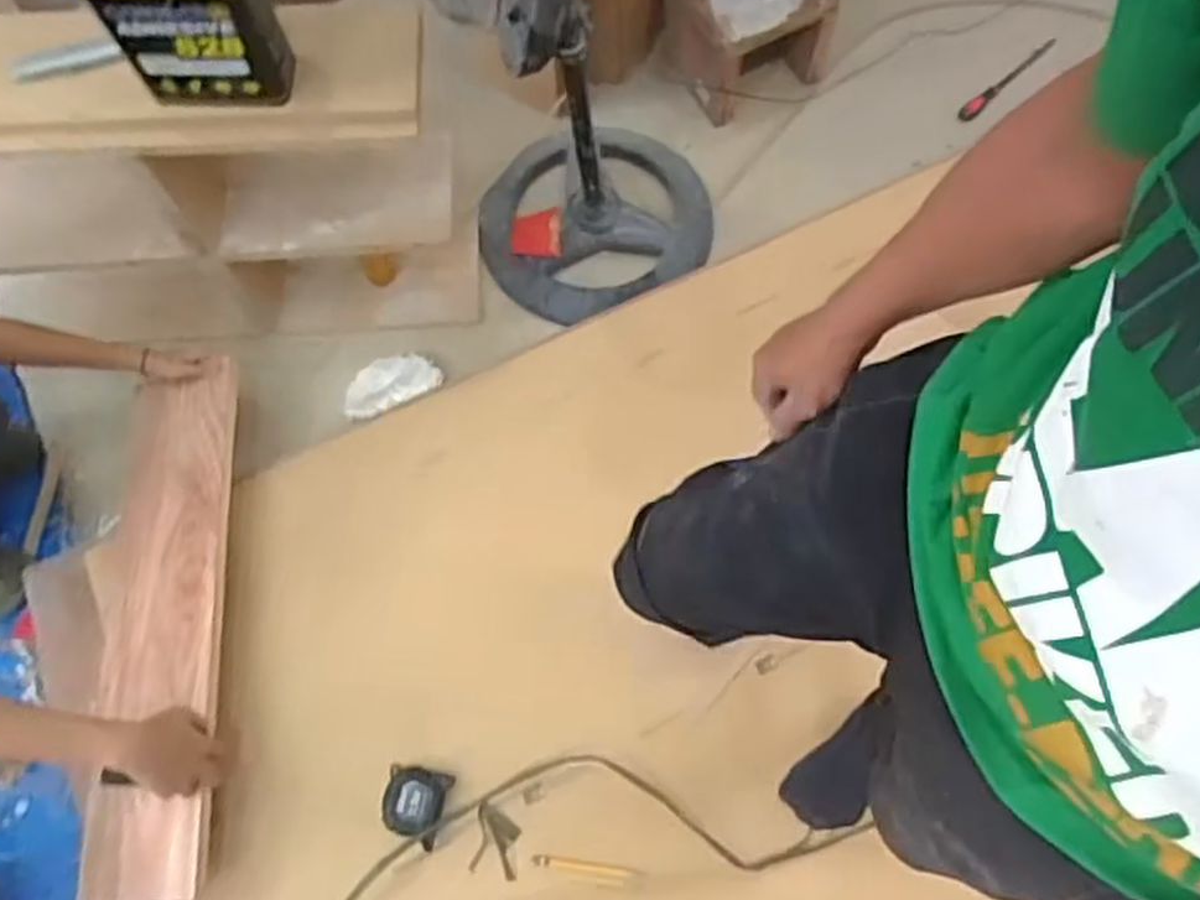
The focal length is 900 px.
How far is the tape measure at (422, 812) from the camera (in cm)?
121.5
